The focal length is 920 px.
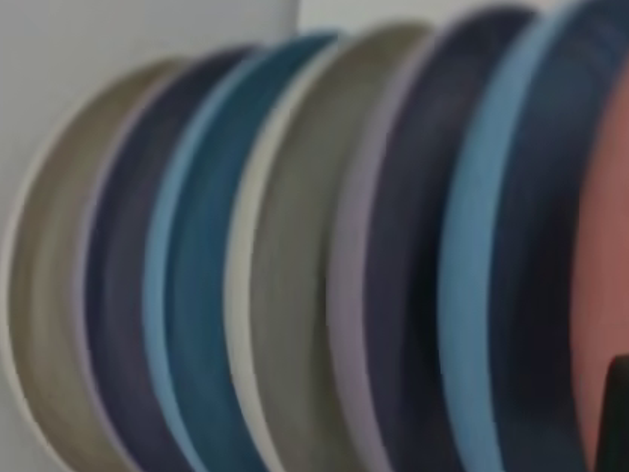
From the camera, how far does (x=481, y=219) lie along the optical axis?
0.235 meters

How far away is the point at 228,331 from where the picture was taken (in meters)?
0.284

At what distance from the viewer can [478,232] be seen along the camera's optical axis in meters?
0.235

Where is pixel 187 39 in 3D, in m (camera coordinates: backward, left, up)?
(-0.473, 0.065, 0.100)

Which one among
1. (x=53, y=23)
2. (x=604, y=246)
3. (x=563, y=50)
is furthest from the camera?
(x=53, y=23)

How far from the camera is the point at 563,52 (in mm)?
281

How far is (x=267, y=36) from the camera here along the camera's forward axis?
518 millimetres

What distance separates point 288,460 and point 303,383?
0.025m

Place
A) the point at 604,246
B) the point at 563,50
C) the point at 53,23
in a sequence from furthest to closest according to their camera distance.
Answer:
the point at 53,23 > the point at 563,50 > the point at 604,246

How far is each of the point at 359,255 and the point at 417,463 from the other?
68mm

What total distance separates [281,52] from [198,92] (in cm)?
4.1

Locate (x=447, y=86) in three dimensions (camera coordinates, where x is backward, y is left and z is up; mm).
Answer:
(-295, -43, 48)

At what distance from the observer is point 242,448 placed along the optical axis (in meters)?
0.310

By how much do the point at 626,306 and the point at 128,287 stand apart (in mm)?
185

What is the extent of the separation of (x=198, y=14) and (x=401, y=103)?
23.3cm

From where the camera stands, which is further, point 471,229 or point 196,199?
point 196,199

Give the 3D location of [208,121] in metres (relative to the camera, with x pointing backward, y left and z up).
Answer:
(-0.317, 0.036, 0.039)

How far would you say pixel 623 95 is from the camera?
0.225 meters

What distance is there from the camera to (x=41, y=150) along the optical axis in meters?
0.365

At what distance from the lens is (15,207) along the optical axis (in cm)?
35.8

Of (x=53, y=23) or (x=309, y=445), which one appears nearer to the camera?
(x=309, y=445)

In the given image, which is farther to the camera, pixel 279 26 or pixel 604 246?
pixel 279 26

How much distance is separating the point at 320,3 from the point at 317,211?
0.242 meters
